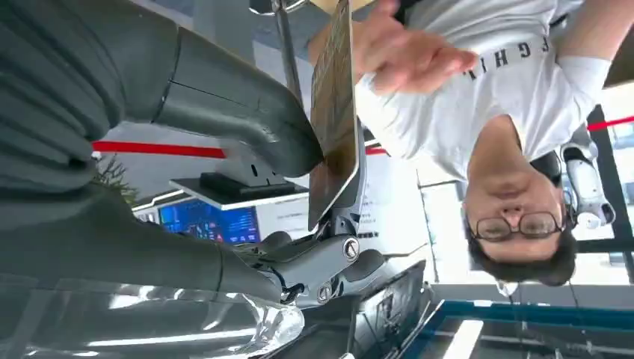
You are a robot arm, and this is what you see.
> Is the spot at pixel (469, 79) nearer than 100 centimeters to the camera or not? Write 1 for yes and 0 for no.
1
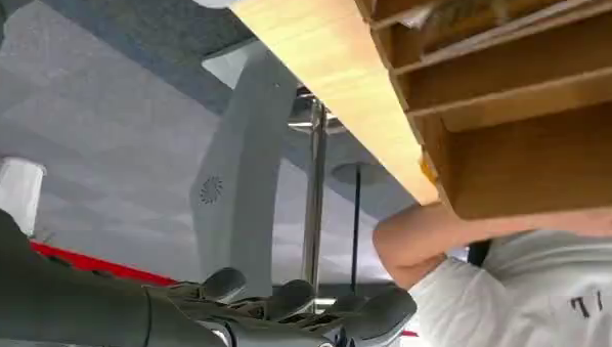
> Is the spot at pixel (424, 256) nearer than 180 centimeters to the camera or not? Write 1 for yes and 0 for no.
1
